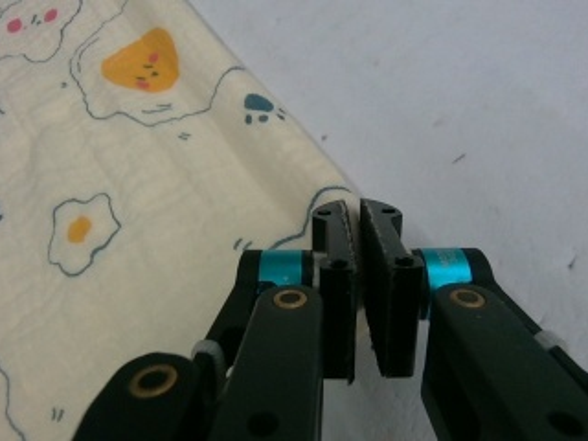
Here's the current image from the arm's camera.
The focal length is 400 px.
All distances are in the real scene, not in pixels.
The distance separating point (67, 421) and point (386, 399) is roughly 3.6 inches.
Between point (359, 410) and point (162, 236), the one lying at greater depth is point (162, 236).
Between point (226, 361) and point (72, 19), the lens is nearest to point (226, 361).
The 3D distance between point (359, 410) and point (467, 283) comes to 1.8 inches.
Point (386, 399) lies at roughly 3.9 inches from the camera.
